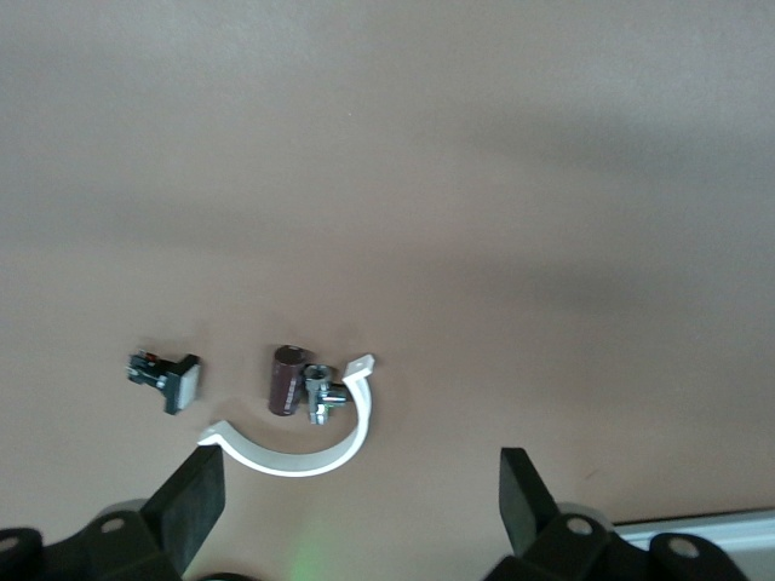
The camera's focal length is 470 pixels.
In this photo, the way the small black switch at pixel x=170, y=375 must go, left or right, to reach the white clip at pixel x=300, y=465 is right.
To get the small black switch at pixel x=170, y=375 to the position of the brown cylinder at pixel x=286, y=378, move it in camera terms 107mm right, 1mm down and 4mm back.
Toward the small black switch at pixel x=170, y=375, the white clip at pixel x=300, y=465 must move in the image in this vertical direction: up.
